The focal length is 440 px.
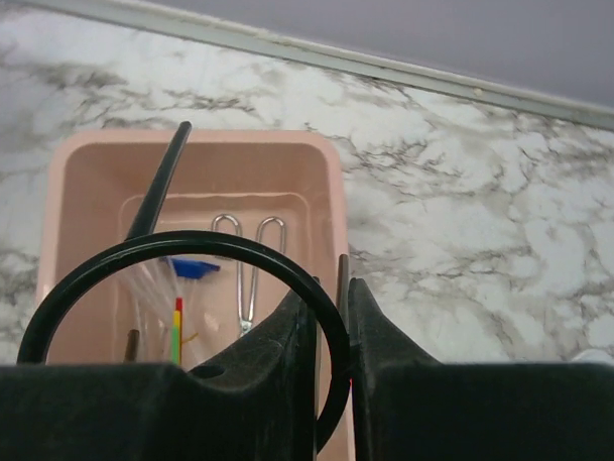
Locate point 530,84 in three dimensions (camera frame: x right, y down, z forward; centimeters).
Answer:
(29.8, -19.5, 55.3)

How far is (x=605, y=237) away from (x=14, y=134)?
0.689m

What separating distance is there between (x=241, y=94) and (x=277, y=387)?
1.616 ft

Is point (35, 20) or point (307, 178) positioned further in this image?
point (35, 20)

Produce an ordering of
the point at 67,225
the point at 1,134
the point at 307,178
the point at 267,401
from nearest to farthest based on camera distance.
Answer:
the point at 267,401
the point at 67,225
the point at 307,178
the point at 1,134

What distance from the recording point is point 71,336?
0.332 m

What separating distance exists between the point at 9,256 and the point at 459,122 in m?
0.515

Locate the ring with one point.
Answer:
(172, 240)

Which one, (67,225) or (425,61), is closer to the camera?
(67,225)

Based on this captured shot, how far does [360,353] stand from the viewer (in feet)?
0.270

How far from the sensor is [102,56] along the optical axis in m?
0.516

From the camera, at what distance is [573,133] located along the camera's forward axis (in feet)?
1.799

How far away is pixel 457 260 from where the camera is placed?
1.606 ft

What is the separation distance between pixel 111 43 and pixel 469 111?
17.14 inches

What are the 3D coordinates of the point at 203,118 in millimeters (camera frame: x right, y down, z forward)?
(-116, -127, 508)

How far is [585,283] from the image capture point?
49.6 centimetres

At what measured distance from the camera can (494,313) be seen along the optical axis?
478mm

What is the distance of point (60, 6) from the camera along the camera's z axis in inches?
20.77
